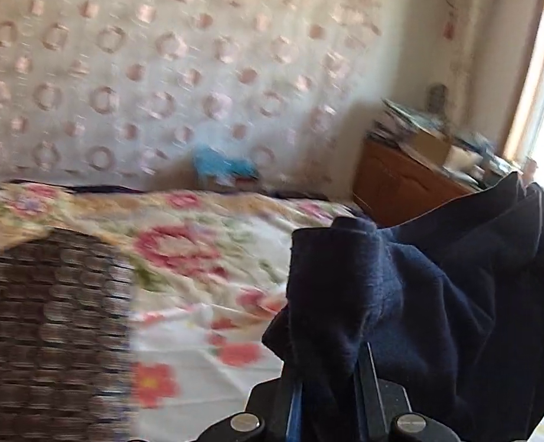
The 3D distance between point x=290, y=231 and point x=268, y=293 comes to 414 millimeters.
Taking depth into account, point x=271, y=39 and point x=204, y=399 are 1856 millimeters apart.
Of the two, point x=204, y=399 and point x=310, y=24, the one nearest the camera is point x=204, y=399.
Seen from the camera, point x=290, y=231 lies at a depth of 1250 millimeters.
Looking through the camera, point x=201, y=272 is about 916 millimeters away.
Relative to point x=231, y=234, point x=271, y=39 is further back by 650 millimeters.
